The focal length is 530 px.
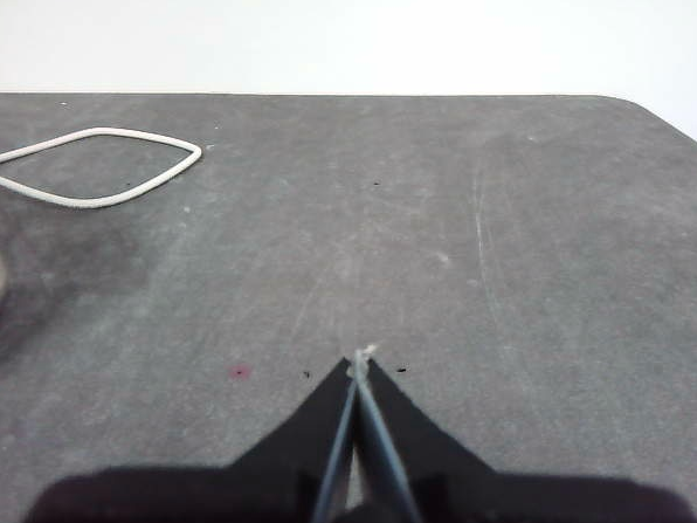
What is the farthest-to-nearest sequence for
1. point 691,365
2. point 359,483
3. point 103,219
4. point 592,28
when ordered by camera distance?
point 592,28 → point 103,219 → point 691,365 → point 359,483

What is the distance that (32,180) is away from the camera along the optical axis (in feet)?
1.604

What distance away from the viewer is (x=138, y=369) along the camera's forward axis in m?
0.291

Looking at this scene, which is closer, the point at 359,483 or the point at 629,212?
the point at 359,483

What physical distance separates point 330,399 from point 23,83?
790mm

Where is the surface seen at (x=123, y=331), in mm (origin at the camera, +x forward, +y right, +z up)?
(317, -133, -42)

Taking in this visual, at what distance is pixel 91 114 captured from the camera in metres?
0.641

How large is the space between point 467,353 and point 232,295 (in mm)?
155

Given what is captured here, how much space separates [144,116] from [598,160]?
0.515 metres

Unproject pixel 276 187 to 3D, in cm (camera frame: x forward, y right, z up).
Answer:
(48.4, -6.6, 6.7)

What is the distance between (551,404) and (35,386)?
0.268m

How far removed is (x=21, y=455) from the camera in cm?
24.5

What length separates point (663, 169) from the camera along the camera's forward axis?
0.525 m

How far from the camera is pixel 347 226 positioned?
427mm

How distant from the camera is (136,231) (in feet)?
1.362

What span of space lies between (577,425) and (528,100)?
566mm

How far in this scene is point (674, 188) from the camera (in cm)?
48.8

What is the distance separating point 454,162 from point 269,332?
30.7 cm

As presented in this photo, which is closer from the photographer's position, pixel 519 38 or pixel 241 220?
pixel 241 220

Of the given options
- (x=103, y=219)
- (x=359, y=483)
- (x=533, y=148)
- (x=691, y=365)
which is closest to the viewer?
(x=359, y=483)

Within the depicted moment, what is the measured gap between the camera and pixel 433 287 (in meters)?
0.357

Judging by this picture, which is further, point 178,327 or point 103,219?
point 103,219

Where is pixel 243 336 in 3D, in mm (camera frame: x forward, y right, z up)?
(314, -62, -45)
